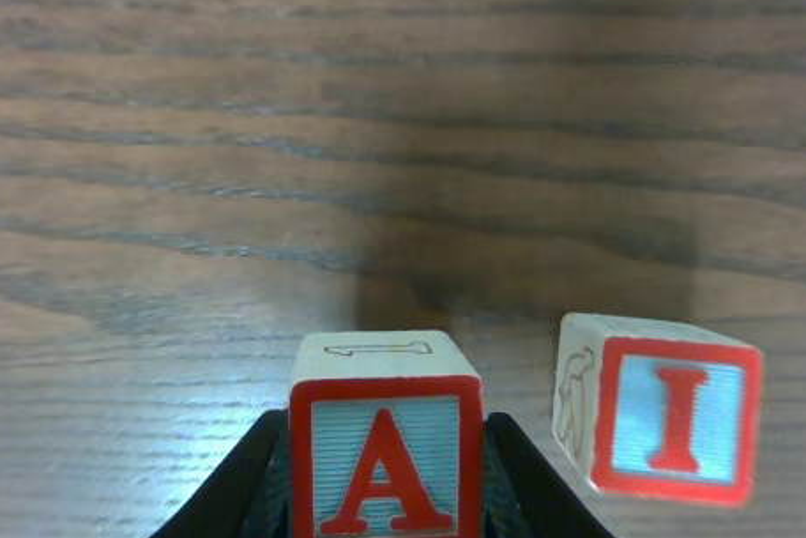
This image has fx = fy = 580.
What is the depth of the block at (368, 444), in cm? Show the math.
True size ≈ 2.8 cm
Opposite edges: (292, 444), (481, 444)
Apparent size = 481 - 292 = 189 px
Depth = focal length × true size / apparent size = 580 × 2.8 / 189 = 8.6 cm
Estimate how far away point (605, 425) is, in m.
0.11
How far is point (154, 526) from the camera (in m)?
0.14
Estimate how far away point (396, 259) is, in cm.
13.9
